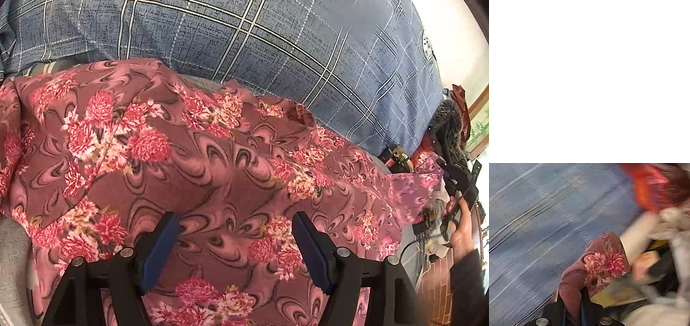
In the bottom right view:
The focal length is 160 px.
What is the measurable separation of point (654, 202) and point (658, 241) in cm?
8.4

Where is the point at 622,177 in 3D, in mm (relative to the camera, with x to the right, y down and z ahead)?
(76, -149, 330)

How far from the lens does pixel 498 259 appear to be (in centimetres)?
23.0

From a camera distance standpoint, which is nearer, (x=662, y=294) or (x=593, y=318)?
(x=593, y=318)

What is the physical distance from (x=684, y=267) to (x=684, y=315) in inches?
3.04

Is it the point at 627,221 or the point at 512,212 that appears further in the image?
the point at 627,221

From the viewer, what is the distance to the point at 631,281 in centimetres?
28.0

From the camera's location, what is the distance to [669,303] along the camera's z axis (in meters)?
0.22

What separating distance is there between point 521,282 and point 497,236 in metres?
0.09

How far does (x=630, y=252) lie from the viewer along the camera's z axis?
0.977 ft

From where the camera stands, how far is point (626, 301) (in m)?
0.24

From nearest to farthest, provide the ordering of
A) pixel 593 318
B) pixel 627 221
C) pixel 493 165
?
pixel 593 318
pixel 493 165
pixel 627 221

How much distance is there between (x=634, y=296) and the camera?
0.818ft

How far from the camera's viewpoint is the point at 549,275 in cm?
26.4

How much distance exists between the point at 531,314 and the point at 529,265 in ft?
0.29

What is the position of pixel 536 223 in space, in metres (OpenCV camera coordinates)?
(-0.088, -0.037, 0.257)

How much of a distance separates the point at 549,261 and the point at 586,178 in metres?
0.17

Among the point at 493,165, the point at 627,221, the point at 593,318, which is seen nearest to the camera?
the point at 593,318

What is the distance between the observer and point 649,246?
0.32m

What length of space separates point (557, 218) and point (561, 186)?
0.203ft

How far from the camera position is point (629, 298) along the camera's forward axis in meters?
0.25

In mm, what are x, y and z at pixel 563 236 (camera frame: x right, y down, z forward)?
(-45, -14, 275)
